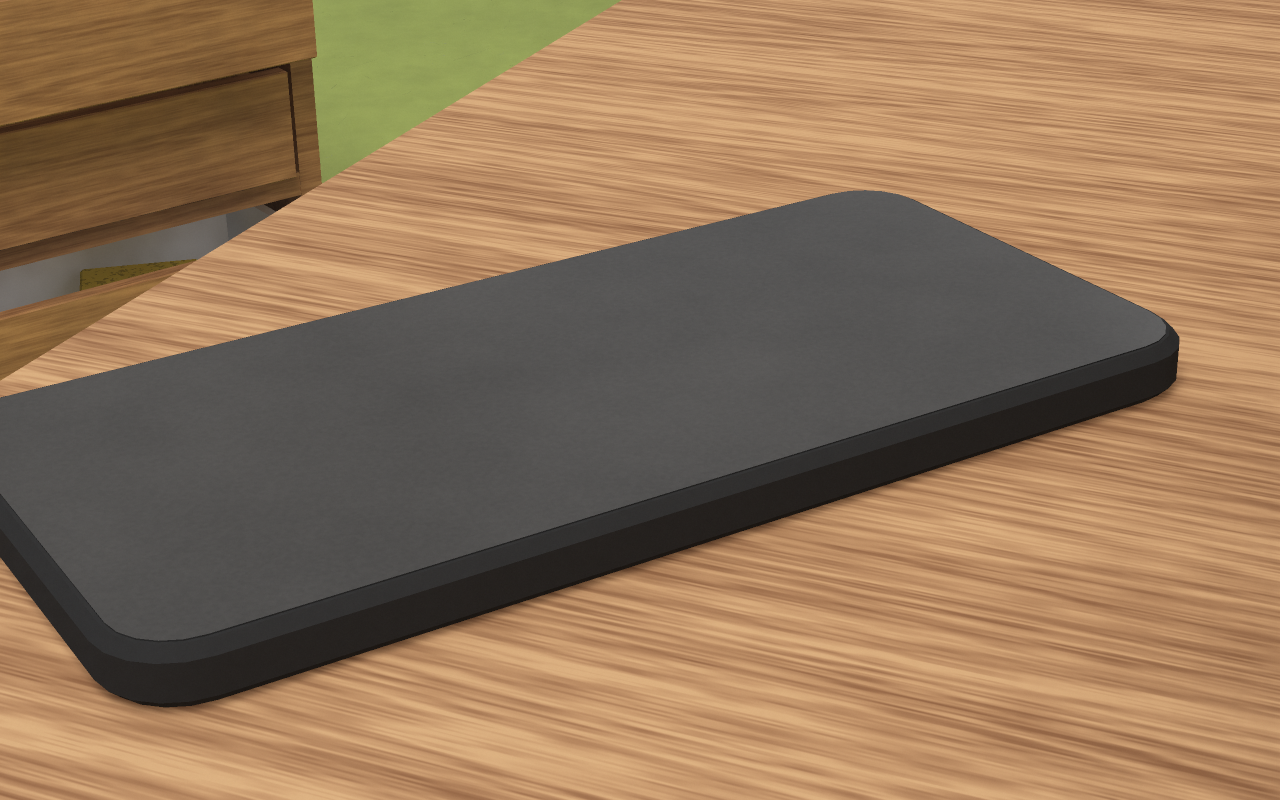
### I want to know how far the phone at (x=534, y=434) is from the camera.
roughly 0.294 metres

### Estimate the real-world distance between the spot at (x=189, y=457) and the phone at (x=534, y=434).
roughly 0.043 metres

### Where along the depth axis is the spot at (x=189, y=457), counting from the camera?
roughly 0.290 metres

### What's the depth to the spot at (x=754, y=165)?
roughly 0.408 metres

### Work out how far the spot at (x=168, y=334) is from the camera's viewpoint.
roughly 0.345 metres

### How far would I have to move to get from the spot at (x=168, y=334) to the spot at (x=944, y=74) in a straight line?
roughly 0.177 metres

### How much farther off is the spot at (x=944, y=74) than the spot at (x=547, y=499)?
roughly 0.174 metres

